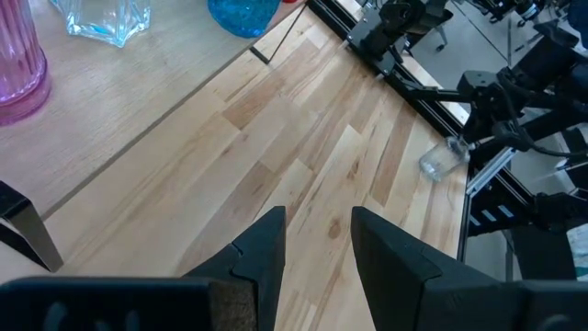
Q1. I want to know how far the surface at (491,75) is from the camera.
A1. 50.5 cm.

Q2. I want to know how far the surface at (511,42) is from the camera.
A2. 490.1 cm.

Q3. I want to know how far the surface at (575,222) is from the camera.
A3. 71.1 cm.

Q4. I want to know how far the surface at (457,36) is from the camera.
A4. 371.7 cm.

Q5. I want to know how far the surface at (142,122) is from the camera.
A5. 21.2 cm.

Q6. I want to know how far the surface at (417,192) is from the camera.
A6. 58.0 cm.

